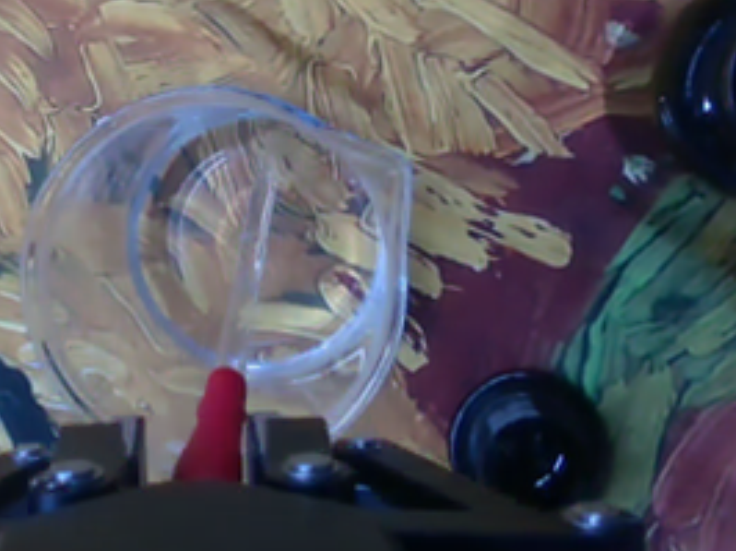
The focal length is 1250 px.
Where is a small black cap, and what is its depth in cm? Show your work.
Pixel: (527, 433)
Edges: (462, 402), (607, 470)
Apparent size = √((607 - 462)² + (470 - 402)²) = 160 px
Actual size ≈ 4.4 cm
Distance = focal length · actual size / apparent size = 1250 · 4.4 / 160 = 34.4 cm
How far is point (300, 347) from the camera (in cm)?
37.5
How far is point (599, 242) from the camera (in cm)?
36.5
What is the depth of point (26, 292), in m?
0.385
